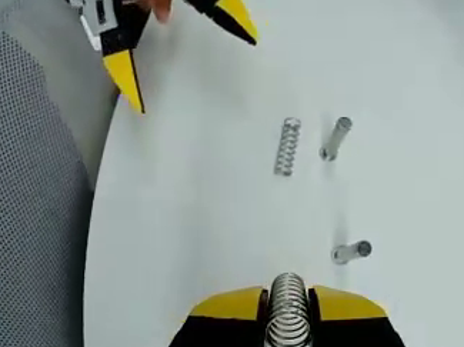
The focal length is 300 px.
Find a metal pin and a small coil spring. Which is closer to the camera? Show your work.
Metal pin: at (343, 126), depth ≈ 22.2 cm
Small coil spring: at (291, 126), depth ≈ 27.7 cm
Comparison: 22.2 < 27.7
Closer to the camera: metal pin
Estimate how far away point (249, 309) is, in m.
0.090
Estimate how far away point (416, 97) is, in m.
0.312
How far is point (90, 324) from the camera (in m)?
0.198
